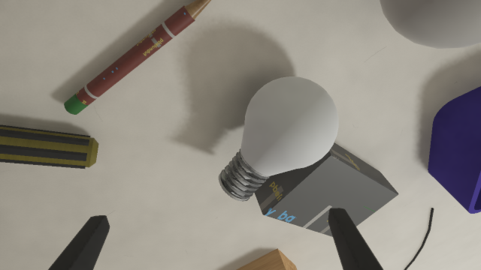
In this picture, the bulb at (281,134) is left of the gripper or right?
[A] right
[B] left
[A] right
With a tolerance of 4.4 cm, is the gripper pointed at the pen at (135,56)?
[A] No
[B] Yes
[A] No
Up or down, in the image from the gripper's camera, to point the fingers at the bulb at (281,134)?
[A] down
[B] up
[B] up
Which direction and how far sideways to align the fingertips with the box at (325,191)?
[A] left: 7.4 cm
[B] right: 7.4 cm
[B] right: 7.4 cm
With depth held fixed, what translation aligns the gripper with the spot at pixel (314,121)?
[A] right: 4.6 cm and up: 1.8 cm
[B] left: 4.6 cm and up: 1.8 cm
[A] right: 4.6 cm and up: 1.8 cm
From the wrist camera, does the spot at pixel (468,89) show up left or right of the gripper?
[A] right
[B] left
[A] right
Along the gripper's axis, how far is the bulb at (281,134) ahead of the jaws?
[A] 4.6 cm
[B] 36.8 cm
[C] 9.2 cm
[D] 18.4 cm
[A] 4.6 cm
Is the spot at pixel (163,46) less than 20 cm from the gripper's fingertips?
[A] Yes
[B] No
[A] Yes
